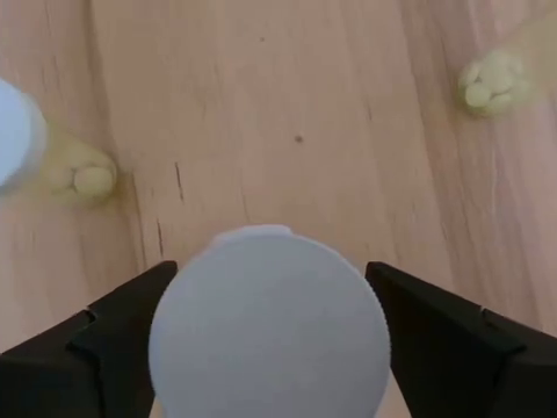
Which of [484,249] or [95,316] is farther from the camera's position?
[484,249]

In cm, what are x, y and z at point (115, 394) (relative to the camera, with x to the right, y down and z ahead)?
(-2.9, 3.2, 6.3)

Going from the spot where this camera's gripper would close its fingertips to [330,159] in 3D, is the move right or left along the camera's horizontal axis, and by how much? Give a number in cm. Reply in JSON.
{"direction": "right", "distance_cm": 1.9}

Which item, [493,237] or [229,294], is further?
[493,237]

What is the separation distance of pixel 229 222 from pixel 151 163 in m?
0.036

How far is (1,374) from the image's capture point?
0.117ft

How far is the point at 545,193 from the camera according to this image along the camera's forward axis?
0.148 meters

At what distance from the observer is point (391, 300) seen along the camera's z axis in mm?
94

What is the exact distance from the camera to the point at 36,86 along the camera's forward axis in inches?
5.27

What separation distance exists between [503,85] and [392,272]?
0.079 m

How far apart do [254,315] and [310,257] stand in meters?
0.015

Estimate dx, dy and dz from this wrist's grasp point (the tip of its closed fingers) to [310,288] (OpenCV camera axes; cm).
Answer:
(0.6, -0.5, -3.7)

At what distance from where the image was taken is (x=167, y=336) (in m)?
0.068

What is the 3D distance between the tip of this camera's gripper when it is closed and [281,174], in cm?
4.4

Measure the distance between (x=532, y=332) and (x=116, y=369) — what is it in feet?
0.240

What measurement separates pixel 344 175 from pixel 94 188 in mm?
88

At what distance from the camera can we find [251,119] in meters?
0.140

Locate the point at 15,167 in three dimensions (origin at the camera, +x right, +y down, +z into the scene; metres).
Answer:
(-0.054, -0.008, 0.072)

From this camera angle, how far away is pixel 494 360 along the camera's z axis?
6.4 centimetres

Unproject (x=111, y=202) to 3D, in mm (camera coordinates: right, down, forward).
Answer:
(-61, -2, 134)

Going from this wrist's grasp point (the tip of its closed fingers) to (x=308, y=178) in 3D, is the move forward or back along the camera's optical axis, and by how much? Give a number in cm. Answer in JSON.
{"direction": "forward", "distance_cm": 3.1}

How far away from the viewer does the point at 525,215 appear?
0.147 meters

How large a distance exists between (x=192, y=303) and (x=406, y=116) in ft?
0.368

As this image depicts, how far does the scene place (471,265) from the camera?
0.144m

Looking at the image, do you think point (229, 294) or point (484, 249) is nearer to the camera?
point (229, 294)
